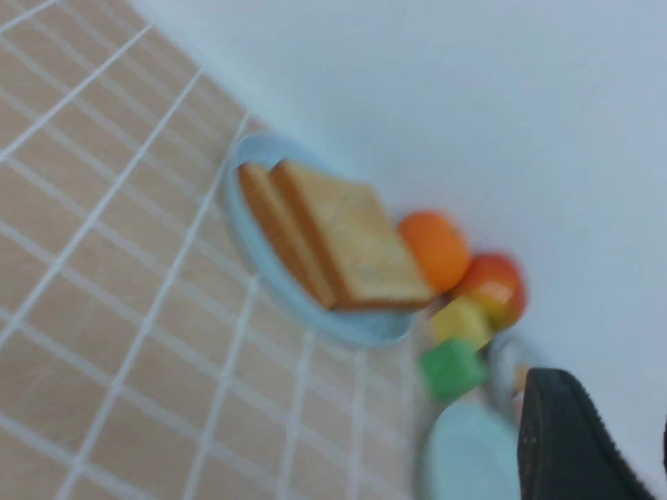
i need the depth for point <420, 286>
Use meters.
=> ~0.497 m
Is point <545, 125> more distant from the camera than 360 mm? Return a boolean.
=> true
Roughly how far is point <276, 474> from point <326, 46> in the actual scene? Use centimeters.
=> ~34.6 cm
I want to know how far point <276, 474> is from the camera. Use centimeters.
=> ~32.6 cm
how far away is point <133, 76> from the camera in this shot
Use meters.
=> ~0.456 m
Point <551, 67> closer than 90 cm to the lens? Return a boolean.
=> true
